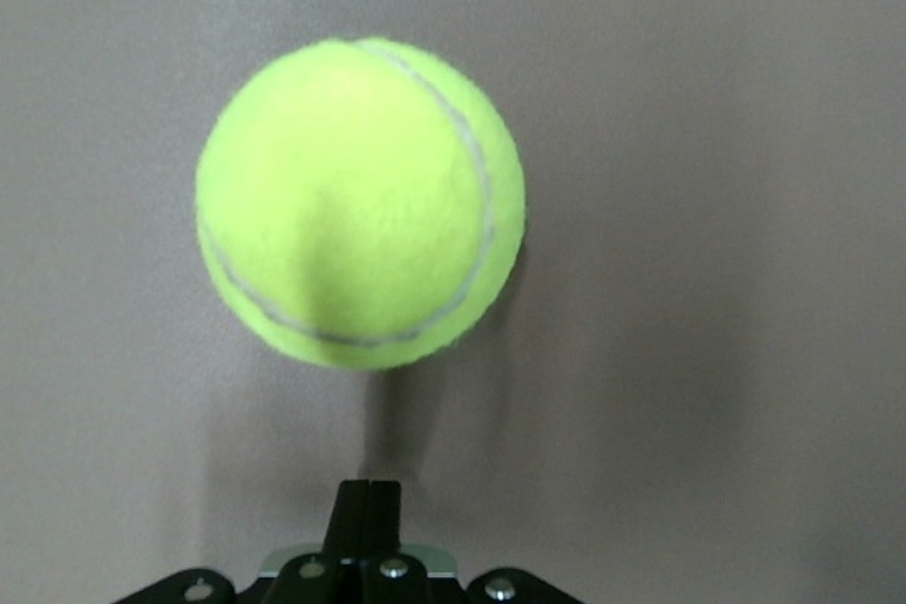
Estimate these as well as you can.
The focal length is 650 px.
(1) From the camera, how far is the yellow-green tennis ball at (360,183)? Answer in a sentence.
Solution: The yellow-green tennis ball at (360,183) sits 110 mm from the camera.
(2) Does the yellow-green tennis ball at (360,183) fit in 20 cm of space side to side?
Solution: Yep.
